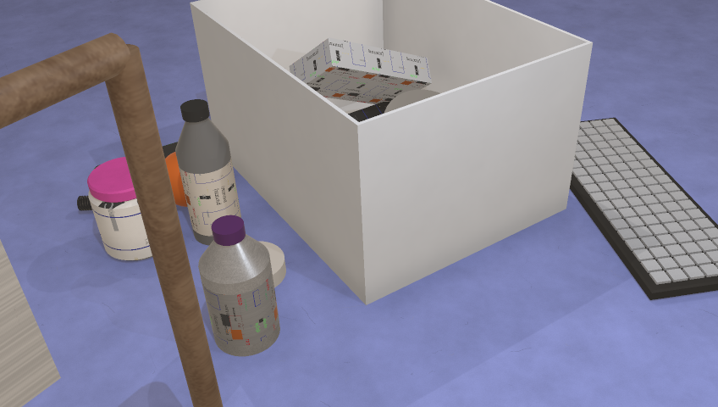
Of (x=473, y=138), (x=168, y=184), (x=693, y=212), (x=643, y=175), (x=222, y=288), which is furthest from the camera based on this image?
(x=643, y=175)

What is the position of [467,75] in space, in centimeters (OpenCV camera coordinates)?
(14.7, -17.2, 95.6)

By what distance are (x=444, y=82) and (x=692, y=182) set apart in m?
0.354

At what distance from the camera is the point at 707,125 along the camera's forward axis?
3.408 feet

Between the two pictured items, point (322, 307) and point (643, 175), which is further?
point (643, 175)

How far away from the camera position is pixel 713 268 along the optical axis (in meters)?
0.760

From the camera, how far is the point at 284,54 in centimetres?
102.0

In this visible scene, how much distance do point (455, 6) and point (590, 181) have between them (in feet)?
0.939

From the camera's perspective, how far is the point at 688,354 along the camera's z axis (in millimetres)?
687

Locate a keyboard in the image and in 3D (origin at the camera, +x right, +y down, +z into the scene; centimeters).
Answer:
(643, 213), at (34.0, 1.2, 84.4)

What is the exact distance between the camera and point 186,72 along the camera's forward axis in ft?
4.136

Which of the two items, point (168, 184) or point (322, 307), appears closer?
point (168, 184)

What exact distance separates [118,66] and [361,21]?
0.756 meters

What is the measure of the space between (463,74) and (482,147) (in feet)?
0.823

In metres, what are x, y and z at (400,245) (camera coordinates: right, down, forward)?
(0.044, 0.044, 0.744)

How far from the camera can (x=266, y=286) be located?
2.223ft

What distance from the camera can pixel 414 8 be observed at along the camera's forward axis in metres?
1.007

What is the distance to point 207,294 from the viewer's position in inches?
26.52
